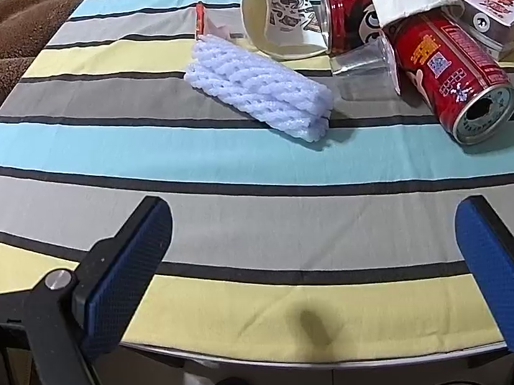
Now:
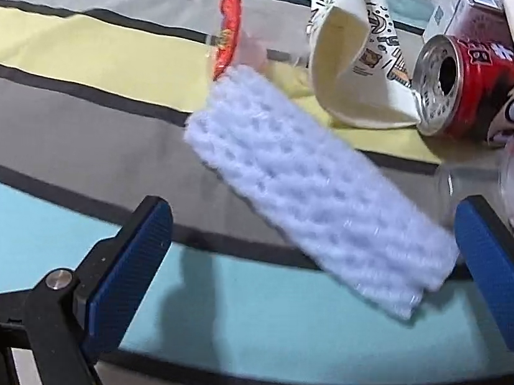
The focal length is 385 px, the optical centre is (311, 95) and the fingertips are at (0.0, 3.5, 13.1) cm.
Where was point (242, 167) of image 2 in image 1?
[212, 80]
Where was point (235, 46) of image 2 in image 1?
[203, 25]
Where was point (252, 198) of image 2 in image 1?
[218, 94]
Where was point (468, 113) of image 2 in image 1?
[339, 29]
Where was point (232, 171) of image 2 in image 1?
[208, 85]
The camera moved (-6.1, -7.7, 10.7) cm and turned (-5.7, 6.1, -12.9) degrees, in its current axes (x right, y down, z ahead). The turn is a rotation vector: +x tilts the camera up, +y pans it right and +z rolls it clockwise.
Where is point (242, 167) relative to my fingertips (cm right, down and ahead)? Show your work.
Same point in image 1: (212, 80)
Lens distortion: small
Corrected for the turn = (212, 80) rotated by (5.7, -6.1, 12.9) degrees = (176, 13)
Disparity in y = 13 - 167 = -154 px
Pixels from centre = 13 - 95 = -82 px
Depth = (focal length * move down - pixels from centre * move ahead) / disparity = (385 * (-7.7) - (-82) * 10.7) / (-154) = (-2964.5 - (-877.4)) / (-154) = -2087.1 / (-154) = 13.6 cm
Right of the camera = (x - centre x) * depth / focal length = (242 - 311) * 13.6 / 385 = -2.4 cm
Down from the camera = (y - centre y) * depth / focal length = (167 - 95) * 13.6 / 385 = 2.5 cm
Offset = (right, down, depth) - fingertips = (-2.4, 2.5, 13.6) - (0.0, 3.5, 13.1) = (-2.4, -1.0, 0.5) cm
Between the fingers? maybe
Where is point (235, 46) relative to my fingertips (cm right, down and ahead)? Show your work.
Same point in image 1: (203, 25)
Lens distortion: small
Corrected for the turn = (203, 25) rotated by (5.7, -6.1, 12.9) degrees = (178, -47)
Disparity in y = -47 - 46 = -93 px
Pixels from centre = -47 - 95 = -142 px
Depth = (focal length * move down - pixels from centre * move ahead) / disparity = (385 * (-7.7) - (-142) * 10.7) / (-93) = (-2964.5 - (-1519.4)) / (-93) = -1445.1 / (-93) = 15.5 cm
Right of the camera = (x - centre x) * depth / focal length = (235 - 311) * 15.5 / 385 = -3.1 cm
Down from the camera = (y - centre y) * depth / focal length = (46 - 95) * 15.5 / 385 = -2.0 cm
Offset = (right, down, depth) - fingertips = (-3.1, -2.0, 15.5) - (0.0, 3.5, 13.1) = (-3.1, -5.5, 2.4) cm
Between the fingers? no
